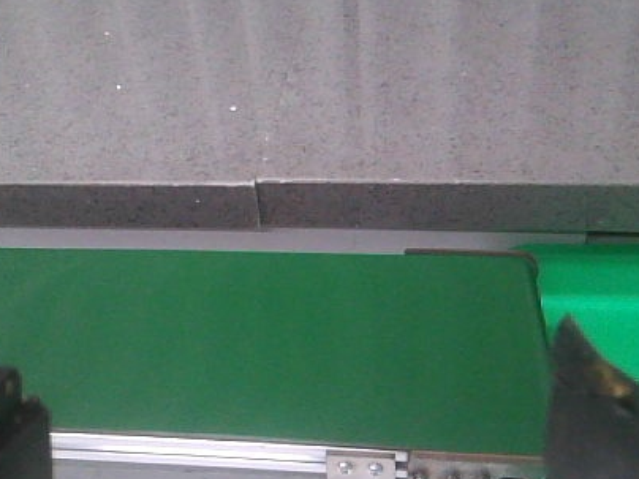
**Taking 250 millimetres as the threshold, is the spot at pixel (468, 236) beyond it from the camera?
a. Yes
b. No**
a. Yes

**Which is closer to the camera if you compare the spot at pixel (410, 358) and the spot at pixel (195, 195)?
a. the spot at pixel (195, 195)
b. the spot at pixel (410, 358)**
b. the spot at pixel (410, 358)

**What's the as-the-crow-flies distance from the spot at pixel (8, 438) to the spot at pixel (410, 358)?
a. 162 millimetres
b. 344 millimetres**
b. 344 millimetres

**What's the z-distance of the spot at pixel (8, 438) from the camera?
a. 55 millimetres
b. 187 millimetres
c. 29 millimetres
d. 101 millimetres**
d. 101 millimetres

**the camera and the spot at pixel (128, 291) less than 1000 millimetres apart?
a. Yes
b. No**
a. Yes

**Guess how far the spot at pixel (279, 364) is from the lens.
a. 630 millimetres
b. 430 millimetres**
b. 430 millimetres

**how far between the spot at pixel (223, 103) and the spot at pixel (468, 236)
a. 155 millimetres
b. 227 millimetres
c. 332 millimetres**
b. 227 millimetres

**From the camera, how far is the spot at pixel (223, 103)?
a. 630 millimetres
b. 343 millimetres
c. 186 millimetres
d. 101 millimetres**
a. 630 millimetres

